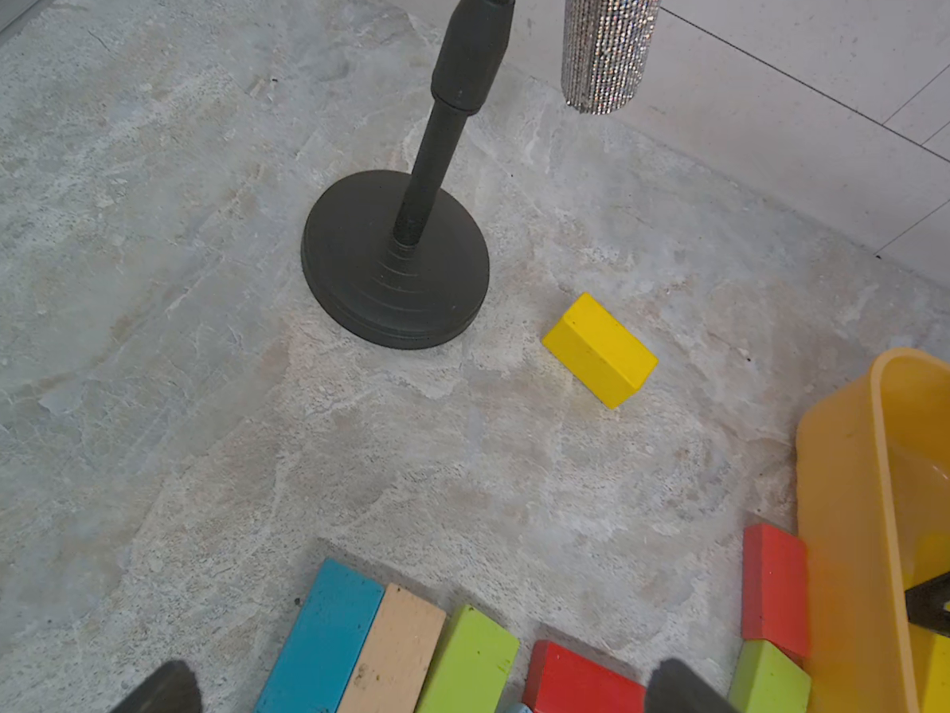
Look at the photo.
From the wrist camera's view, if the gripper slides right, is it moving toward or away from the yellow block at (598, 349)?
Options: away from | toward
Answer: toward
If you crop this photo from the top edge downward, is the red block at (582, 698) the last of the two to be cut away, compared with the yellow block at (598, 349)?
Options: yes | no
Answer: yes
